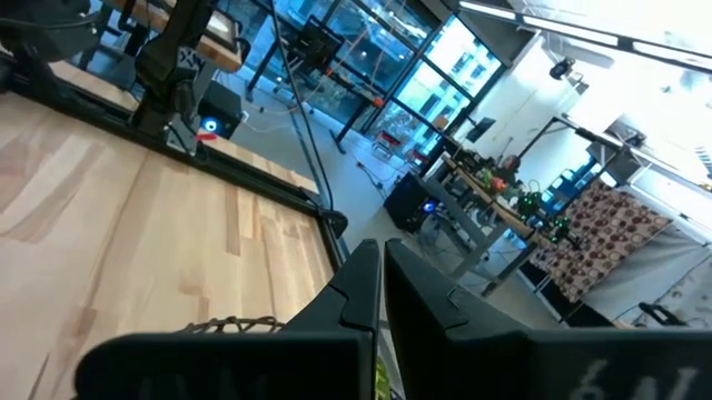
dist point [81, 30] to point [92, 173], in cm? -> 18.2 centimetres.
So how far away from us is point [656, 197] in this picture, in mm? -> 3799 millimetres.
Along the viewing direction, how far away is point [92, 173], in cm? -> 48.6 centimetres.
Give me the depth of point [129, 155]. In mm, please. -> 566 millimetres.
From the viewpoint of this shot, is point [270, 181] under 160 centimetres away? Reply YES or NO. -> YES.
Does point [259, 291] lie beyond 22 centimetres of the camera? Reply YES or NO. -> YES.
